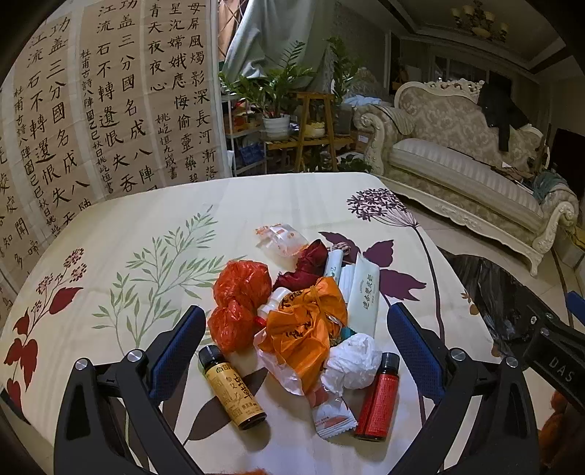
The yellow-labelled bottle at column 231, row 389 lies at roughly 0.126 m from the camera.
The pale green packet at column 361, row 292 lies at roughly 0.190 m from the camera.
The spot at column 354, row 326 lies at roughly 0.168 m from the camera.
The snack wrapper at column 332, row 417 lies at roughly 0.113 m from the camera.
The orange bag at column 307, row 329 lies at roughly 0.142 m from the camera.
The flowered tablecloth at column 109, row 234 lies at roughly 0.314 m from the camera.
